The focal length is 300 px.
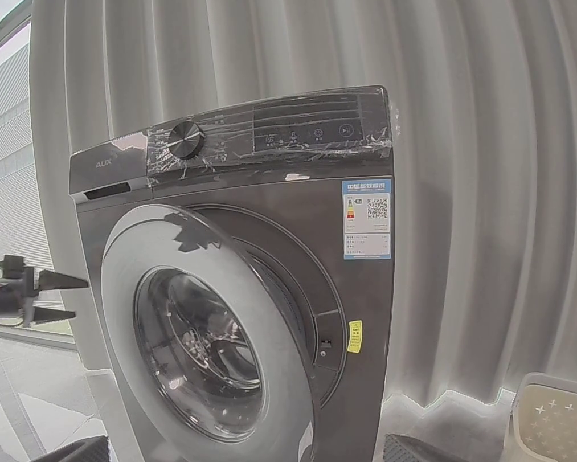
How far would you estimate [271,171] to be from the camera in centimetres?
42.2

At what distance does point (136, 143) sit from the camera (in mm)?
465

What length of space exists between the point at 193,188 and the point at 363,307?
12.38 inches

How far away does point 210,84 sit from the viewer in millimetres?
880

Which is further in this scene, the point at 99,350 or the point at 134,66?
the point at 99,350

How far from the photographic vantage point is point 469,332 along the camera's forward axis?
2.832 ft

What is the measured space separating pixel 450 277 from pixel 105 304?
0.865 m

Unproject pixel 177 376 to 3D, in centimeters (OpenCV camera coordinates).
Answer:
(-22.2, 29.1, 51.9)

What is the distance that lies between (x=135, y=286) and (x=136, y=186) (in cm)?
17.3

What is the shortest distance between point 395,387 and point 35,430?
1327 mm

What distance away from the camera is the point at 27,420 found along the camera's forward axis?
2.290ft

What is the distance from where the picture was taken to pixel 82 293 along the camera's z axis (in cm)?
102.4

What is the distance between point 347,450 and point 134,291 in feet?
1.614

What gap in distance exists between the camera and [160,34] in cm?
83.7

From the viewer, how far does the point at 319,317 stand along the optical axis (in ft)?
1.457

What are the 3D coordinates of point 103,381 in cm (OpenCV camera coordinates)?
(-80.0, 63.4, 101.1)

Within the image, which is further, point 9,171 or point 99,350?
point 9,171

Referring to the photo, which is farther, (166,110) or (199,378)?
(166,110)

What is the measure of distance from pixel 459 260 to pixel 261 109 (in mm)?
695

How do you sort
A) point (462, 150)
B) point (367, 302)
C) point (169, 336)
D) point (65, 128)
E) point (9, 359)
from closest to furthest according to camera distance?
point (367, 302)
point (169, 336)
point (462, 150)
point (65, 128)
point (9, 359)

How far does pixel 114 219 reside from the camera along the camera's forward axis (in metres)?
0.494

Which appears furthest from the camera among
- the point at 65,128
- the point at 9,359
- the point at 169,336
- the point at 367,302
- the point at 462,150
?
the point at 9,359

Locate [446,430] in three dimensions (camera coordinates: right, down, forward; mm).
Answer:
(512, 581, 731)
